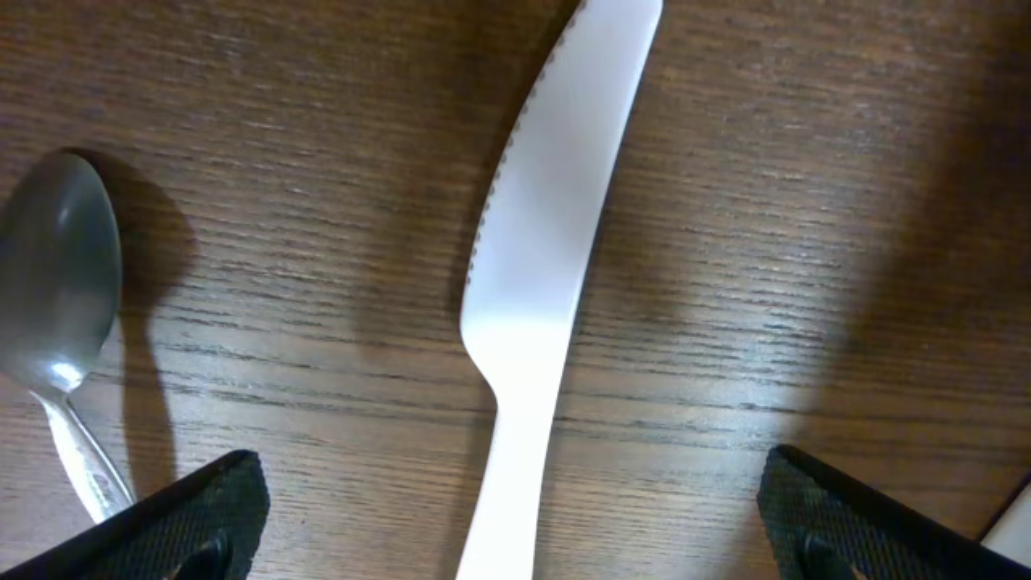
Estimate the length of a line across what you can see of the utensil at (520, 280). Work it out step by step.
Real size ≈ 2.2 cm
Edges: (470, 269), (578, 293)
Apparent size = √((578 - 470)² + (293 - 269)²) = 111 px
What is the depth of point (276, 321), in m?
0.108
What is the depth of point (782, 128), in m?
0.091
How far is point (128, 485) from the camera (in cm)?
12.9
